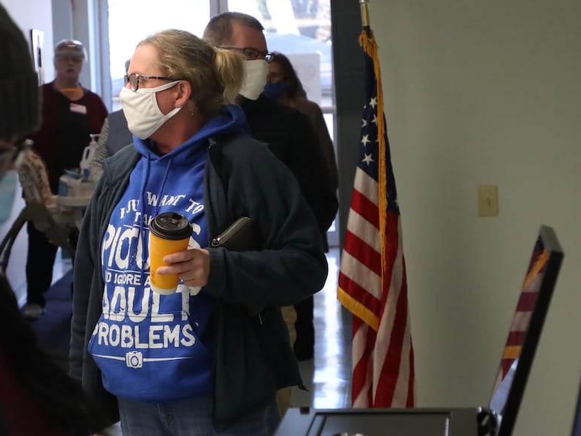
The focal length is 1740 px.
- what is distance of the black coat sleeve seen at (x=311, y=169) to the camera
- roughly 4.6 meters
